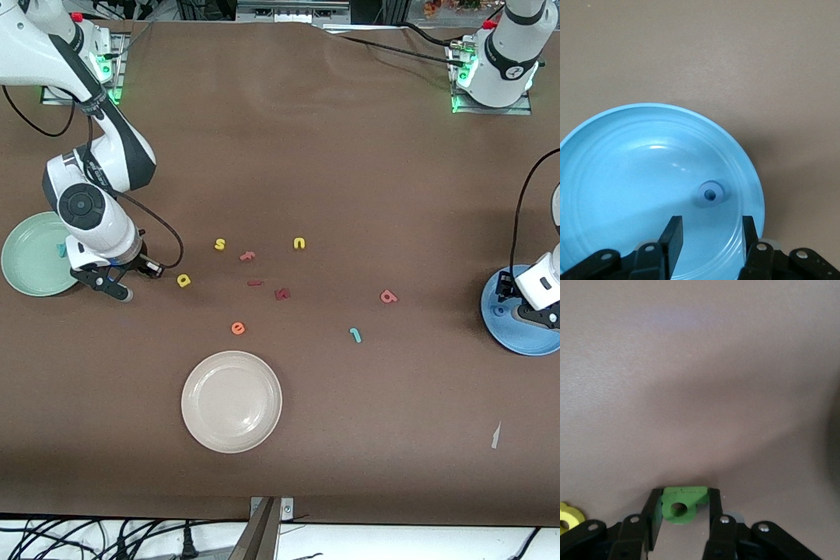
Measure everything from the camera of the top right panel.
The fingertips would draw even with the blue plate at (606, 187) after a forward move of 1.9 inches.
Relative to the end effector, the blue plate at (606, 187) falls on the left.
